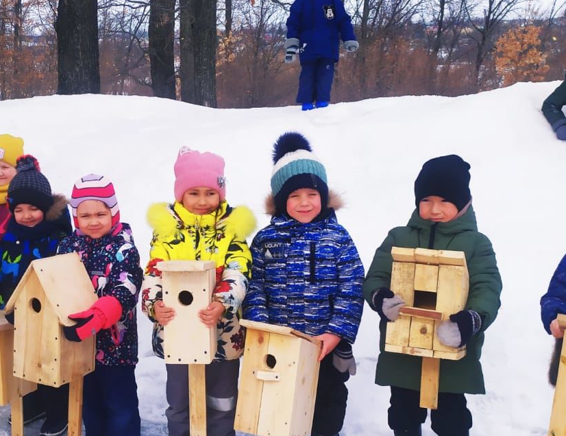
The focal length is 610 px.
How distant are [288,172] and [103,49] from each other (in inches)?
967

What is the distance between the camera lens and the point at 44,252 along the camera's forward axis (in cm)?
340

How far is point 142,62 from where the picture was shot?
19.1 metres

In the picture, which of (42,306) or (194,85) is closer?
(42,306)

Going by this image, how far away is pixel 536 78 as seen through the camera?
88.9 feet

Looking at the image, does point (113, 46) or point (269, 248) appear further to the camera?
point (113, 46)

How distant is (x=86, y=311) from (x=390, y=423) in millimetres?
1545

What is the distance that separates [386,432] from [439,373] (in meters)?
0.83

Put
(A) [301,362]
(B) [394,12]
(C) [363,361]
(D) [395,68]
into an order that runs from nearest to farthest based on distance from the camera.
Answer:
1. (A) [301,362]
2. (C) [363,361]
3. (D) [395,68]
4. (B) [394,12]

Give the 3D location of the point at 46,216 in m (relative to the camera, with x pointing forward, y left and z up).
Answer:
(3.40, 1.35, 0.01)

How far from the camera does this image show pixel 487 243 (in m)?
2.78

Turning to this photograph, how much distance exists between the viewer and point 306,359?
270 centimetres

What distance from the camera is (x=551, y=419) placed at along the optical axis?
7.87 ft

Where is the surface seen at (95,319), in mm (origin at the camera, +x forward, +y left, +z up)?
(2786, 869, -471)

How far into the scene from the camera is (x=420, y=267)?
259cm

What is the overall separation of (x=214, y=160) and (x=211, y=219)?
29 centimetres

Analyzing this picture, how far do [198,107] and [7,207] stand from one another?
5234 millimetres

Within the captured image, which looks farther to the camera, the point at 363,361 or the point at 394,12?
the point at 394,12

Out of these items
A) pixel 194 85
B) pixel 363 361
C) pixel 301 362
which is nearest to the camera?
pixel 301 362

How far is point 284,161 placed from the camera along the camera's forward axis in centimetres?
295

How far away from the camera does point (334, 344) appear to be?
2801 mm

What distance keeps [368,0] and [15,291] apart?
64.1ft

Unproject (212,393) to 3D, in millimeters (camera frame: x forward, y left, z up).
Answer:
(3006, 352, -866)
